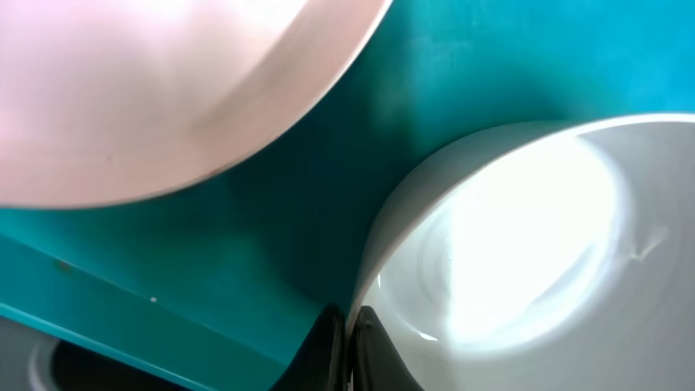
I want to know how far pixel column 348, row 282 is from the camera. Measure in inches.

5.2 inches

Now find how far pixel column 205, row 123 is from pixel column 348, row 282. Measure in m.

0.074 meters

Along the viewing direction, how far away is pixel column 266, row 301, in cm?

13.2 centimeters

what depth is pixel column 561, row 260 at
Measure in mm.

134 millimeters

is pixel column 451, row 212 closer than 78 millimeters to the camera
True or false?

False

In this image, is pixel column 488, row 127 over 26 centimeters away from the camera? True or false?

False

